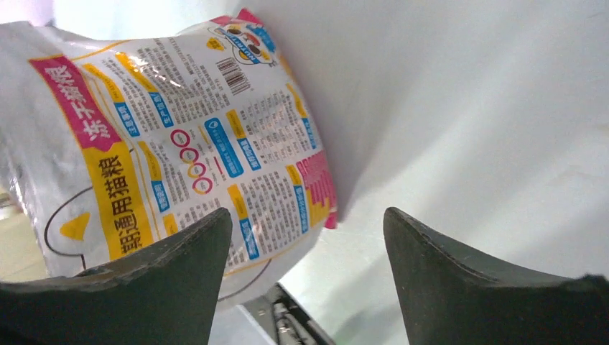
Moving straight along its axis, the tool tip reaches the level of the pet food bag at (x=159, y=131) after 11.4 cm.
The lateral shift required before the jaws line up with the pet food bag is 12.5 cm to the left.
